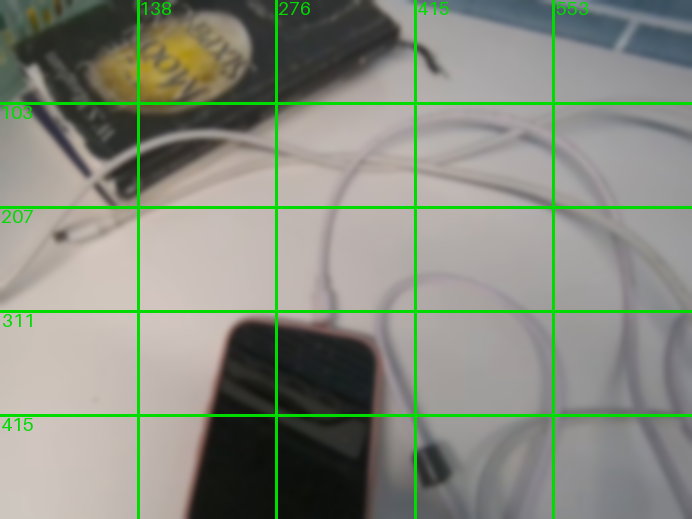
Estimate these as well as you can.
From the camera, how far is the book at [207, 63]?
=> 32.0 centimeters
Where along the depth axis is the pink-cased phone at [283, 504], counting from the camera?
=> 19.4 centimeters
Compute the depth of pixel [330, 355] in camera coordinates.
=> 23.7 centimeters
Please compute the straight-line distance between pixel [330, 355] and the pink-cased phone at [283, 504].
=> 6.9 centimeters
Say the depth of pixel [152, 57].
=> 31.8 centimeters
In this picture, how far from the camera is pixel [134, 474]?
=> 19.6 centimeters
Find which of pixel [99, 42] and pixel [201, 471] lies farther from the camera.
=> pixel [99, 42]
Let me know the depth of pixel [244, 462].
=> 20.1 centimeters
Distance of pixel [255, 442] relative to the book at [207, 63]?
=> 23.0 centimeters
